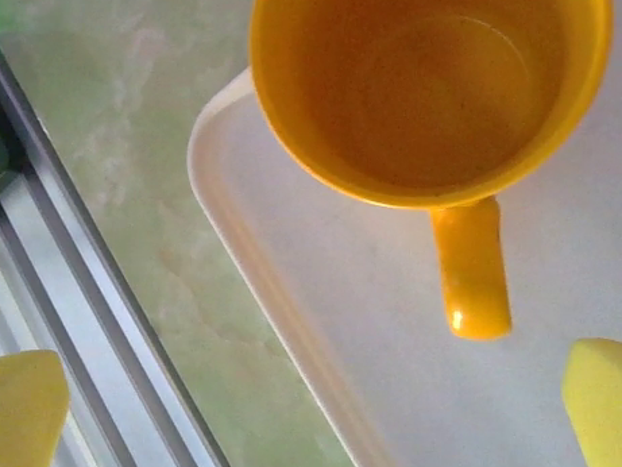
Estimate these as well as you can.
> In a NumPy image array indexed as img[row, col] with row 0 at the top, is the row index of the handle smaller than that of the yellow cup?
no
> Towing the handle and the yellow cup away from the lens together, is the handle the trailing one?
yes
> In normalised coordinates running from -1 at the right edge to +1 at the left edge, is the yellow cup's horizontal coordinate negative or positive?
negative
